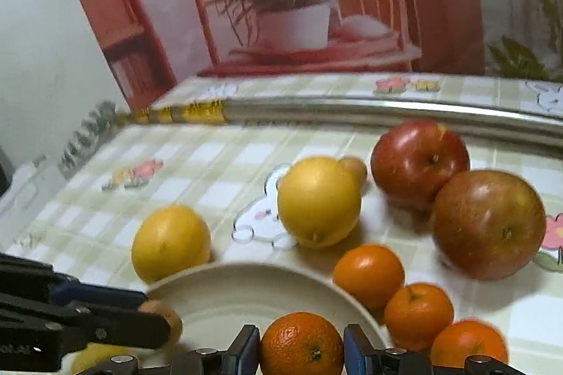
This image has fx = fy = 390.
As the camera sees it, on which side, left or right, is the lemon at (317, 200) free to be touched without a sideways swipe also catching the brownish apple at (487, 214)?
left

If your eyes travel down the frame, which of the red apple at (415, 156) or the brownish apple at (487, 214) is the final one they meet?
the brownish apple

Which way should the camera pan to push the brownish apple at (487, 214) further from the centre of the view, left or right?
left

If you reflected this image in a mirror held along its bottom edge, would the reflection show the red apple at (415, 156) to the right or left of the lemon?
right

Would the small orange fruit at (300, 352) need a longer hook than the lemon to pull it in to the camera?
no

